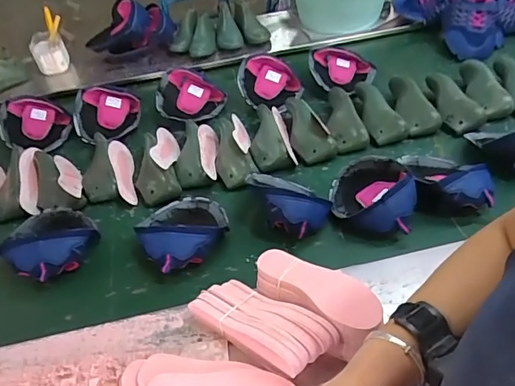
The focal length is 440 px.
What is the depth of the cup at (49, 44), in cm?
132.4
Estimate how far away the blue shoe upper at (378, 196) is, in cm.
82.5
